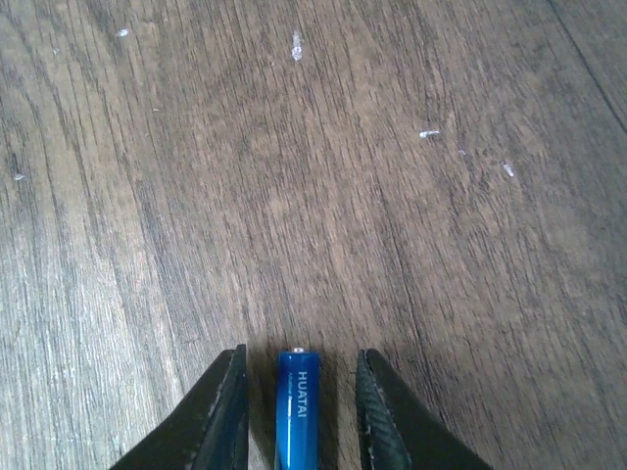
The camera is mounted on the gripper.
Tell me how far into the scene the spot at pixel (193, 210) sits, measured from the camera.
About 0.111 m from the camera.

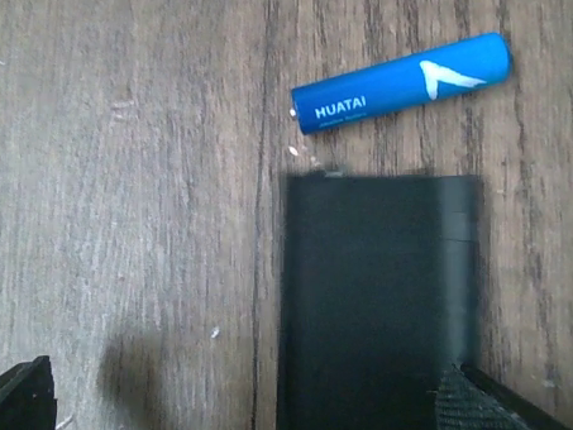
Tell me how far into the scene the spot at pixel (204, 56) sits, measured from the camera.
About 0.115 m from the camera.

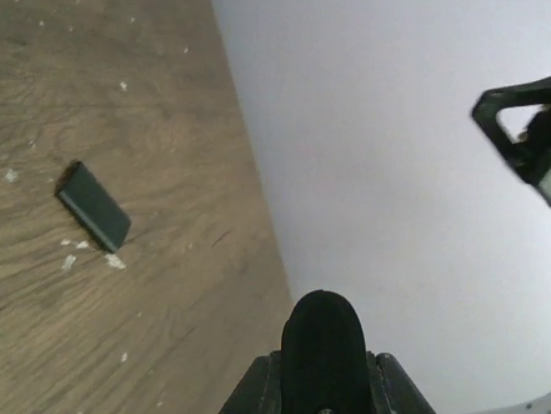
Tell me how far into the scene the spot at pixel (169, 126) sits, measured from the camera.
About 0.520 m from the camera.

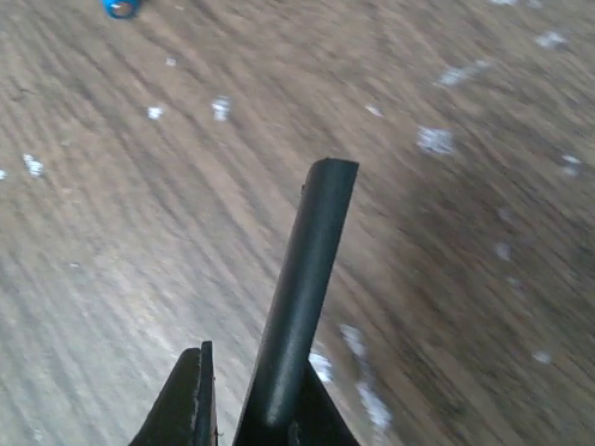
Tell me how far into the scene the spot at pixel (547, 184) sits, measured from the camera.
About 0.115 m from the camera.

